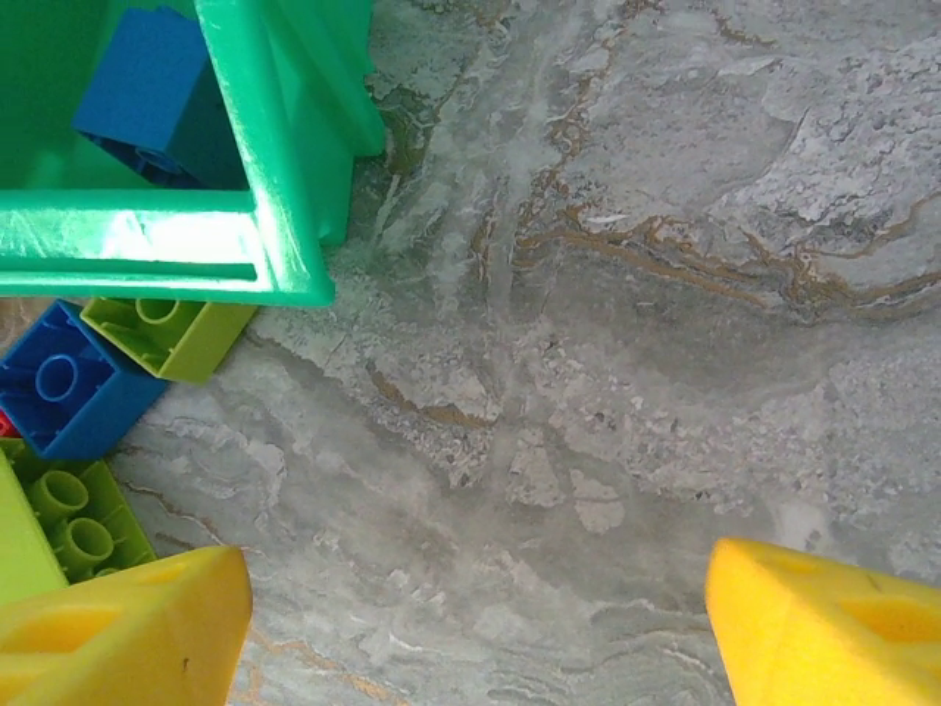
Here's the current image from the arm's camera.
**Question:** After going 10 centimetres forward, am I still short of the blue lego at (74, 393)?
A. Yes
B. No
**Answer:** B

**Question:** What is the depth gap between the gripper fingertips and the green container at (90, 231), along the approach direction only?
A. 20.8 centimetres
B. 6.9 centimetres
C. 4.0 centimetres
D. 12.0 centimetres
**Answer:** B

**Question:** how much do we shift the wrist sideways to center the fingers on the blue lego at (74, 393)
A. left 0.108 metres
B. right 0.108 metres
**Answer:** A

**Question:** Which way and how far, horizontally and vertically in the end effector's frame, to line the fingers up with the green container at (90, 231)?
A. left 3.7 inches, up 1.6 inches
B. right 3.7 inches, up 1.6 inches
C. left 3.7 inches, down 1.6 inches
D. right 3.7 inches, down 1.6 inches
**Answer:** A

